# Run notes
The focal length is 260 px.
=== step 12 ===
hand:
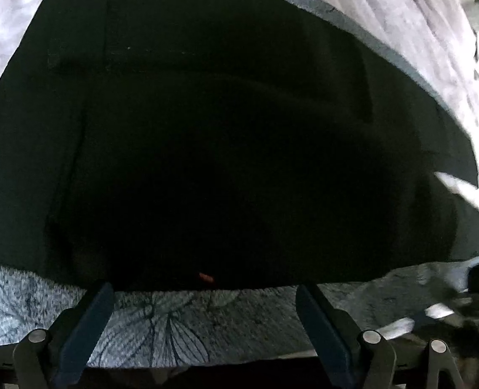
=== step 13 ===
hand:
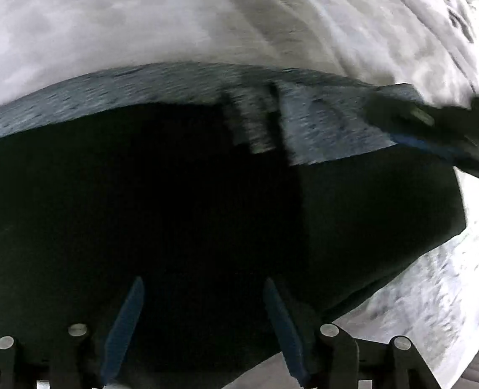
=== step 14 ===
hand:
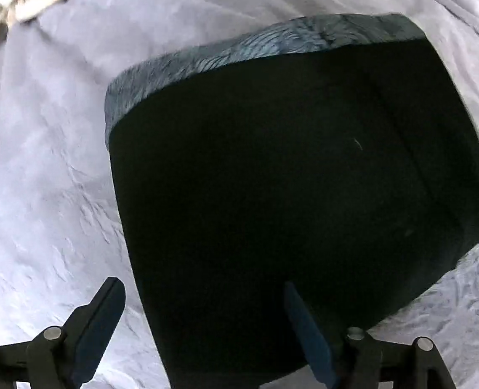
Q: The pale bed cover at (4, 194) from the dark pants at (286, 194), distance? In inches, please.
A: 10.0 inches
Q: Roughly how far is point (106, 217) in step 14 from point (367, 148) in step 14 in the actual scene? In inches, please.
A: 6.9 inches
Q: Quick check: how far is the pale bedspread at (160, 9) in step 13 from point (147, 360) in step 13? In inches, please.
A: 10.6 inches
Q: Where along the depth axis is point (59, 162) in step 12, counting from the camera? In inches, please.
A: 4.3 inches
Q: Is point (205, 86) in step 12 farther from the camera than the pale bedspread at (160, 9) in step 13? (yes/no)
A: no
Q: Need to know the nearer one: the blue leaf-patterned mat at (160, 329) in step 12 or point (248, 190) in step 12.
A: the blue leaf-patterned mat at (160, 329) in step 12
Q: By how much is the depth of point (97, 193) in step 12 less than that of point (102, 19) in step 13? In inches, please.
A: 1.8 inches
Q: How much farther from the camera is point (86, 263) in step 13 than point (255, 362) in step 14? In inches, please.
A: 0.9 inches
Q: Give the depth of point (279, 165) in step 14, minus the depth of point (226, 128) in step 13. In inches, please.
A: -1.2 inches
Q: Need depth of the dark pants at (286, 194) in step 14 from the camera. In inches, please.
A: 5.0 inches
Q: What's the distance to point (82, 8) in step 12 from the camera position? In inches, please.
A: 5.1 inches
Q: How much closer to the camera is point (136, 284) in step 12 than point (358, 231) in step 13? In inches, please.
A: 2.2 inches
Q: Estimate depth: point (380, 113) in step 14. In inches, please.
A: 5.5 inches
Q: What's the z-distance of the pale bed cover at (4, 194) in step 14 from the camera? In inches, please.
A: 7.0 inches
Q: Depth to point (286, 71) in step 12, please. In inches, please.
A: 7.5 inches
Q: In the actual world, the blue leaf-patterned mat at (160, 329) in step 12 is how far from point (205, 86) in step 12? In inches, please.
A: 5.7 inches
